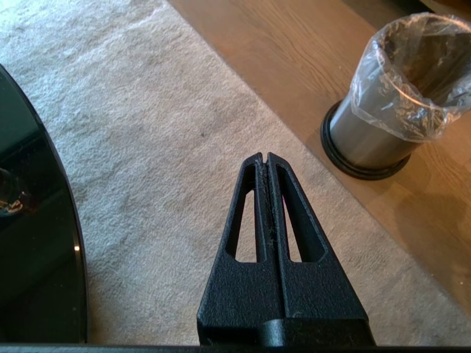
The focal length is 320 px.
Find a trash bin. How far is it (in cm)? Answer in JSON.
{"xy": [427, 72], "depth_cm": 62.1}
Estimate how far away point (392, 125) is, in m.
0.522
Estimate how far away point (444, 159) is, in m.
0.805
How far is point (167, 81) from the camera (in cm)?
86.2
